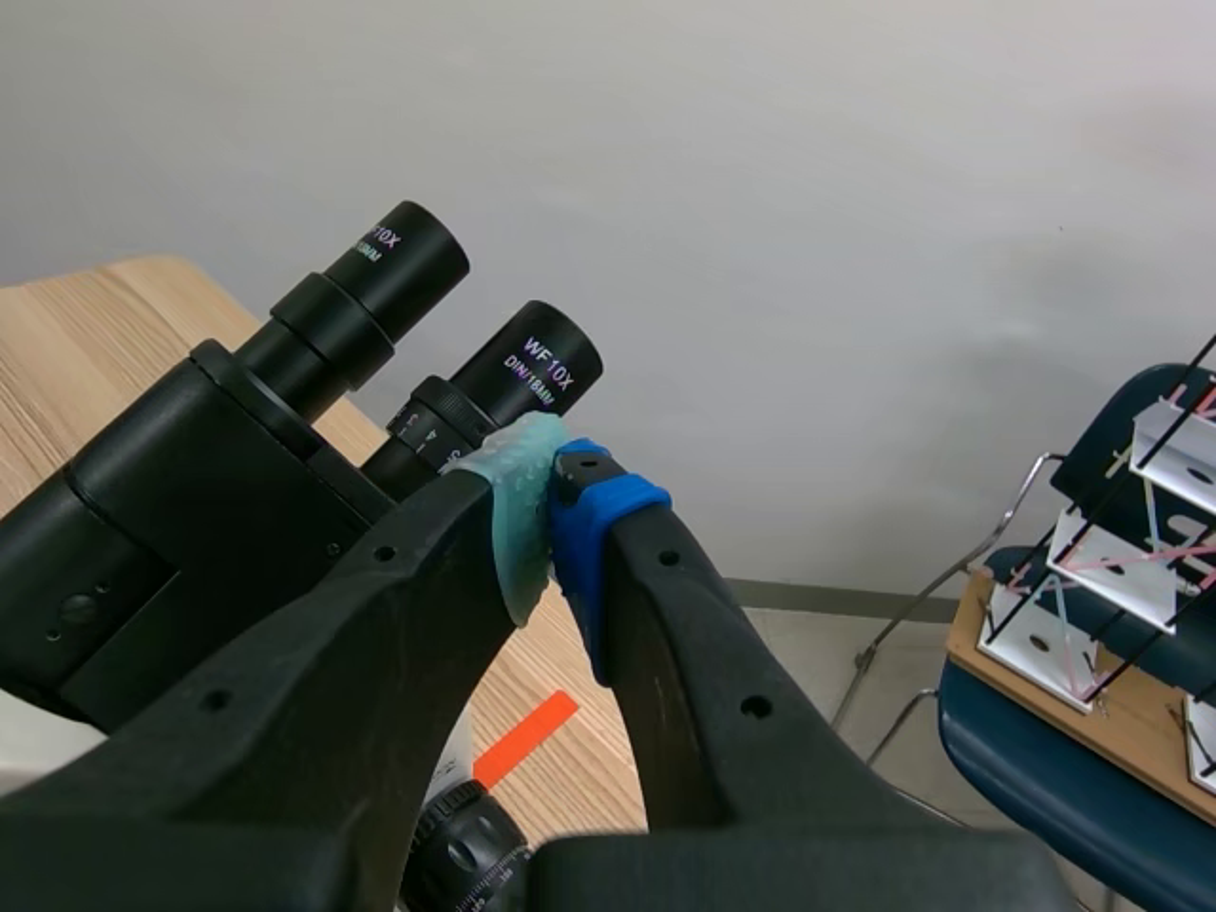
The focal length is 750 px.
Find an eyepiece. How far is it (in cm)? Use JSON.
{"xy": [331, 333], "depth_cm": 19.8}
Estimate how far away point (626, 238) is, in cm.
101.4
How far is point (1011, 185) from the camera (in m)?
0.97
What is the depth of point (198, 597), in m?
0.15
